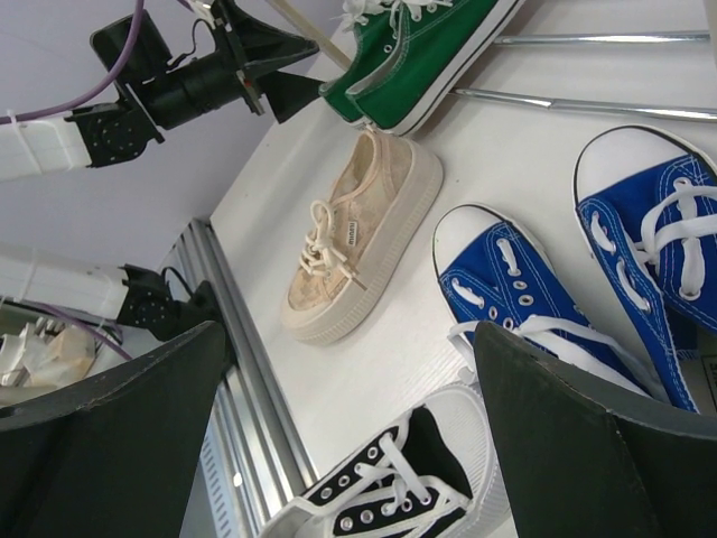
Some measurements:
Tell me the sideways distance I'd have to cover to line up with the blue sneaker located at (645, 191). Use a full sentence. To be in line with the blue sneaker located at (645, 191), the fingertips should slide 190 mm to the right.
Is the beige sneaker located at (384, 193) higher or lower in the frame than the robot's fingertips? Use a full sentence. In the frame, the beige sneaker located at (384, 193) appears higher than the robot's fingertips.
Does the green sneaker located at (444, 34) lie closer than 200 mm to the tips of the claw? No.
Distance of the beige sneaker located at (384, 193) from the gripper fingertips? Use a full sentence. The Euclidean distance from the gripper fingertips to the beige sneaker located at (384, 193) is 301 mm.
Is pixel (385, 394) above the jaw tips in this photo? No.
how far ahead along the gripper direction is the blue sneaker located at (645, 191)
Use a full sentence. The forward offset of the blue sneaker located at (645, 191) from the gripper's fingertips along the tool axis is 140 mm.
